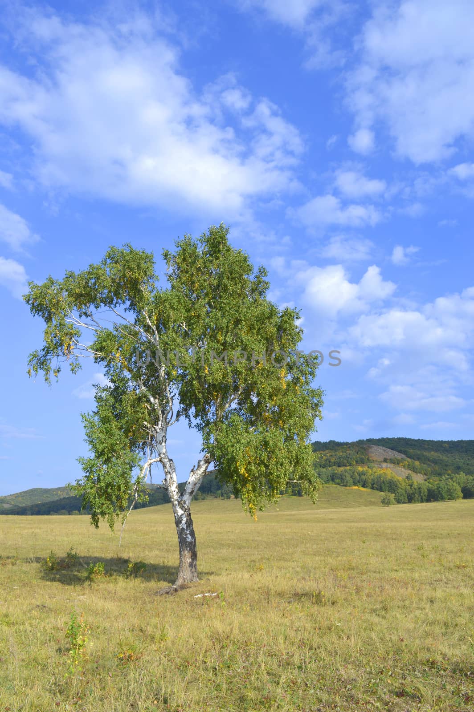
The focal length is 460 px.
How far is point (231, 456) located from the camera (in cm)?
2212

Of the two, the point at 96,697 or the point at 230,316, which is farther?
the point at 230,316

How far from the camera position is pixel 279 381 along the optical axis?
957 inches

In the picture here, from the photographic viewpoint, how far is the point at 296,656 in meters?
11.1

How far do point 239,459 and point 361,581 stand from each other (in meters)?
9.20

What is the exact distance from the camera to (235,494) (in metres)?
24.0

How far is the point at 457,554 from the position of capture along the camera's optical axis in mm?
33188

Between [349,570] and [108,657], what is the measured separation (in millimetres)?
19506

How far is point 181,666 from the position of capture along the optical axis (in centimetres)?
1113

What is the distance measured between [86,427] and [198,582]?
9946 mm

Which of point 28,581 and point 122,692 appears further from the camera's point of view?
point 28,581

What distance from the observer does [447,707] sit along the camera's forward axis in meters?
8.61

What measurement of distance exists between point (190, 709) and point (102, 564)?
20.5 m

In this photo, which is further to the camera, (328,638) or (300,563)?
(300,563)

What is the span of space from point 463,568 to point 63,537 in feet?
130

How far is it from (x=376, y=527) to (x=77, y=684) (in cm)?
5702

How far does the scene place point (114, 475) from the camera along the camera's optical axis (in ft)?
72.4

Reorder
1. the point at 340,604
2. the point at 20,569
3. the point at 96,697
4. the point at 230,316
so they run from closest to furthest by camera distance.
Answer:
the point at 96,697, the point at 340,604, the point at 230,316, the point at 20,569

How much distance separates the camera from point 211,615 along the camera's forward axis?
16328mm

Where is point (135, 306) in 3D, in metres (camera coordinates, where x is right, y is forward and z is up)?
(-6.03, 27.23, 2.96)

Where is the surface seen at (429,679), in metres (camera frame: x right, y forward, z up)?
(4.14, 9.87, -6.99)

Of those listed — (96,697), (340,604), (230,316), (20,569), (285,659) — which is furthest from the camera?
(20,569)

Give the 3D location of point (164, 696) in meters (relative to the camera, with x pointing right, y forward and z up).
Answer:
(-1.51, 9.46, -7.04)
